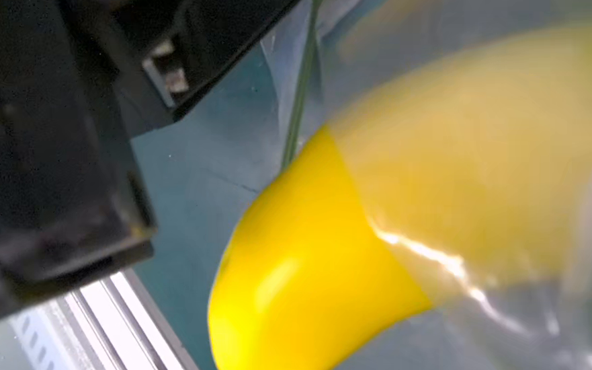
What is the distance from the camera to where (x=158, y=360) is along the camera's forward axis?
0.220 meters

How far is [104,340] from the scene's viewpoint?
24.2 cm

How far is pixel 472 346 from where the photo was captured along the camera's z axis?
0.143 m

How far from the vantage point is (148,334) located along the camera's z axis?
0.221 meters

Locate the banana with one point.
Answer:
[303, 286]
